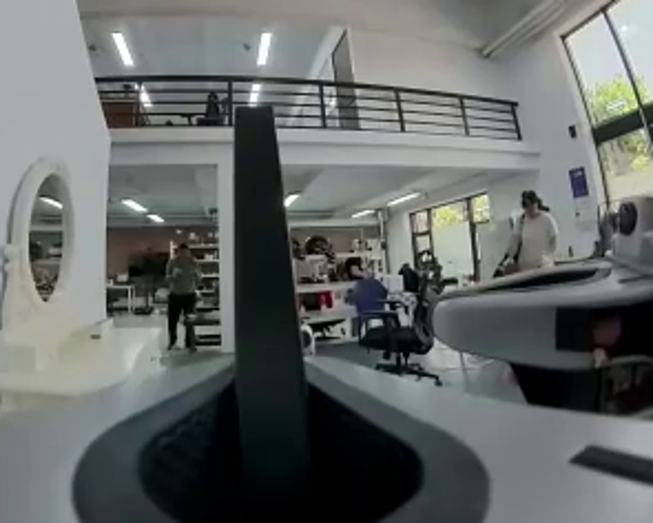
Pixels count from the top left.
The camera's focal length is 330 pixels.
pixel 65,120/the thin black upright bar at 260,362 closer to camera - The thin black upright bar at 260,362
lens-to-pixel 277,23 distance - 4.1 metres
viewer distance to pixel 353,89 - 4.5 metres
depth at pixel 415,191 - 6.1 metres
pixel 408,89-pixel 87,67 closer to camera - Pixel 87,67
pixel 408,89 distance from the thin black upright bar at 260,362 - 5.3 metres
